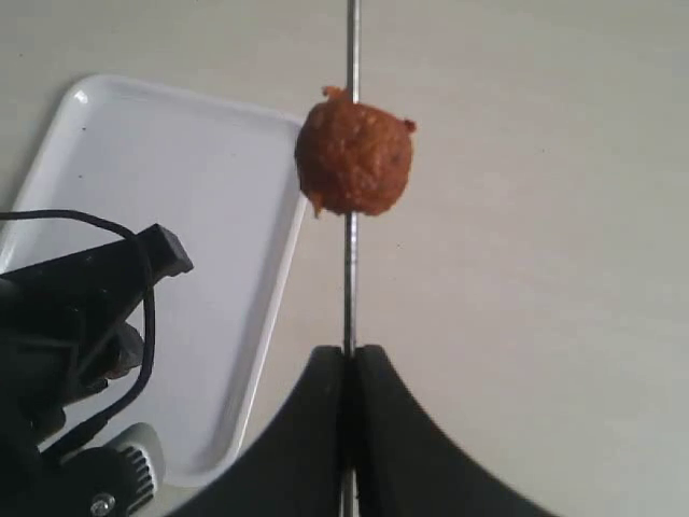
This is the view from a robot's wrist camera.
Query: Say the depth of point (248,61).
[1] 216 millimetres [2] 1595 millimetres [3] 819 millimetres [4] 421 millimetres
Result: [4] 421 millimetres
Query: Distance, point (481,224) to point (621,73)?
[1] 660 millimetres [2] 175 millimetres [3] 90 millimetres [4] 340 millimetres
Result: [2] 175 millimetres
Query: Which one is more in the foreground, point (525,381) or point (480,492)?
[1] point (525,381) [2] point (480,492)
Result: [2] point (480,492)
